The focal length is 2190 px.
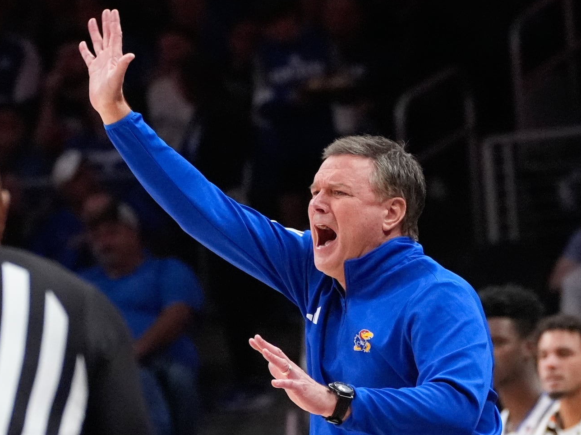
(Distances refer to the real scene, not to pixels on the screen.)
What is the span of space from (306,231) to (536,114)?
948 centimetres

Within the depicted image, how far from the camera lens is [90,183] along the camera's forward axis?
15.9m

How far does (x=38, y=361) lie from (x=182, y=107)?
1242 cm

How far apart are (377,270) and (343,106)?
9005mm

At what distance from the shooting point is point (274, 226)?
23.7 ft

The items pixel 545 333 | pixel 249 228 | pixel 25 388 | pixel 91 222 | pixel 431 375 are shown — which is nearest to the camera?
pixel 25 388

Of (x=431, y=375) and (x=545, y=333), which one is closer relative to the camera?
(x=431, y=375)

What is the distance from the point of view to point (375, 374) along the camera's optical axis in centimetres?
619

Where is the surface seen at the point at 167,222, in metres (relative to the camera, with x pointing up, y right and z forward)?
(-0.03, -0.90, 16.02)

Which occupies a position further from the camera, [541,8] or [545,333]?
[541,8]

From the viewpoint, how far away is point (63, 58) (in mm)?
17651

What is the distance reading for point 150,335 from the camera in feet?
44.4

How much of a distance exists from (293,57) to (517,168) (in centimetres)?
195

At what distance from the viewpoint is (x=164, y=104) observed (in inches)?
665

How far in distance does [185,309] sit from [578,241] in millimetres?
2549

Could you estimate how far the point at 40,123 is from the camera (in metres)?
17.2

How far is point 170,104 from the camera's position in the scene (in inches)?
663

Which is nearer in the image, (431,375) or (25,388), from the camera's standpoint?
(25,388)

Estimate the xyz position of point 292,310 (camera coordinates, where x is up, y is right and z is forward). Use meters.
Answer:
(-0.69, 0.02, 16.05)

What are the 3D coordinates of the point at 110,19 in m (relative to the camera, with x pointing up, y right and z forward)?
(0.64, -0.58, 7.10)

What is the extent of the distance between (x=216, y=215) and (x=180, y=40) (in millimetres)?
9844

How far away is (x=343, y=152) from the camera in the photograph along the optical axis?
6721 mm

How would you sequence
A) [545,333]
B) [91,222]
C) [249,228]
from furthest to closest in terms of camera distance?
[91,222]
[545,333]
[249,228]
